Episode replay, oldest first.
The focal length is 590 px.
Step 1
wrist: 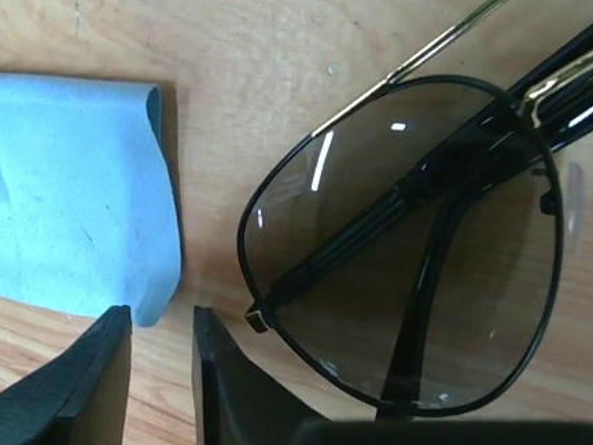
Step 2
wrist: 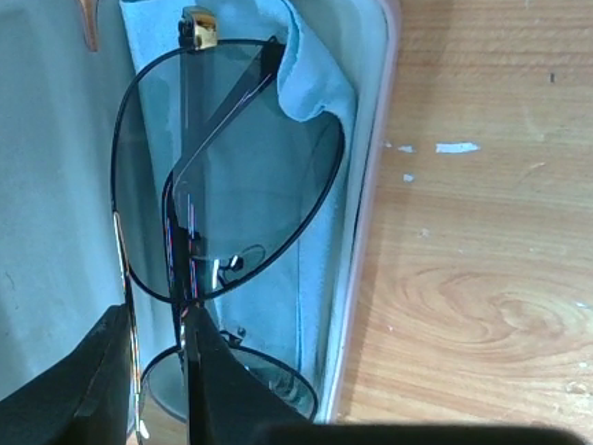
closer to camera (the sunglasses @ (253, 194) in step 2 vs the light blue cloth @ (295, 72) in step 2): The light blue cloth.
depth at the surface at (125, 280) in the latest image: 176 mm.
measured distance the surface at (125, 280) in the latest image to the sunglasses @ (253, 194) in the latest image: 54 mm.
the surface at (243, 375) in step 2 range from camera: 97 mm.
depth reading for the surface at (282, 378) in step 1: 149 mm.
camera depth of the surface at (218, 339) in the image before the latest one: 116 mm.
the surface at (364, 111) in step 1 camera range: 117 mm.
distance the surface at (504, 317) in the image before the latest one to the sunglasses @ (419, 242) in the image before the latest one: 22 mm.
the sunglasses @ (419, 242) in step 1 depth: 122 mm.
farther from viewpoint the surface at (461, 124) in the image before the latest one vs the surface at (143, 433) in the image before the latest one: The surface at (143, 433) in the image before the latest one.
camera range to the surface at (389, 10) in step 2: 122 mm.
